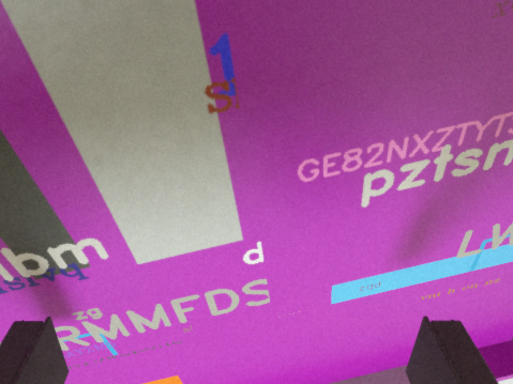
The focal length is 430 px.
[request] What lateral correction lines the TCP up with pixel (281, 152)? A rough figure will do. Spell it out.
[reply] Right by one centimetre
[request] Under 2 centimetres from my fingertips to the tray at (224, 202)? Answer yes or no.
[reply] No
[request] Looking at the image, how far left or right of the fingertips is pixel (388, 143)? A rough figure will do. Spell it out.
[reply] Right by three centimetres
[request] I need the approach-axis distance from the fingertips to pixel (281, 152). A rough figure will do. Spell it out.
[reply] One centimetre
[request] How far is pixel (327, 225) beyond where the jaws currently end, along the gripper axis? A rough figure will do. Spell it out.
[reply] Two centimetres
